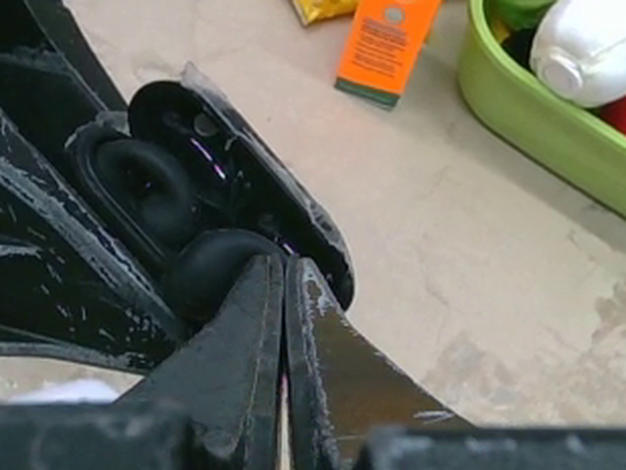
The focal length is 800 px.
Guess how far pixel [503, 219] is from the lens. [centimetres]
54.3
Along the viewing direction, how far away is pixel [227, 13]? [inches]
22.1
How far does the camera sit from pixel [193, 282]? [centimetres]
15.3
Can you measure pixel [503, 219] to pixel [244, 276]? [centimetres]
43.6
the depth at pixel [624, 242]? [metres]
0.565
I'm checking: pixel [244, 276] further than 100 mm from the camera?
yes
